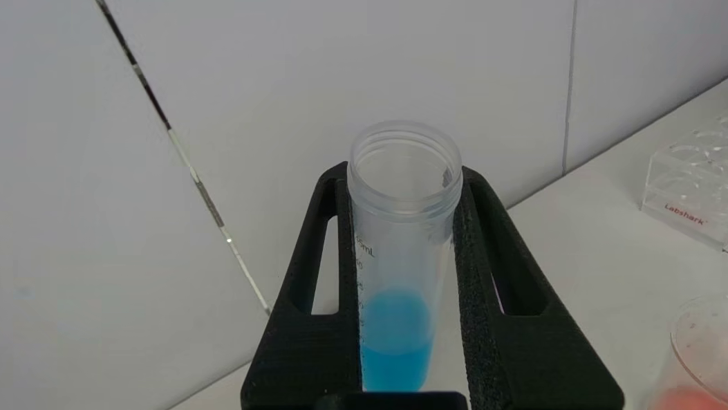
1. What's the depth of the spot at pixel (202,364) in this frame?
The camera is 424 mm from the spot at pixel (202,364).
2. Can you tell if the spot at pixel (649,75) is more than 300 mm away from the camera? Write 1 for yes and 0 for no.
1
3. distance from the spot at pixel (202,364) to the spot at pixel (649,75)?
approx 623 mm
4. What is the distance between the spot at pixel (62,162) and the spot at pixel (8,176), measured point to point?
roughly 30 mm
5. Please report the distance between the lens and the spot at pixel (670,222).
Depth: 456 mm.
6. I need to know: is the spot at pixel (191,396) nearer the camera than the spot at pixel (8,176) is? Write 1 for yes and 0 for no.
0
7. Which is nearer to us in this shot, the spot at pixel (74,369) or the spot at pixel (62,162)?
The spot at pixel (62,162) sits closer.
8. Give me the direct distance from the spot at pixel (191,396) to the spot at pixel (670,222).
Approximately 510 mm.
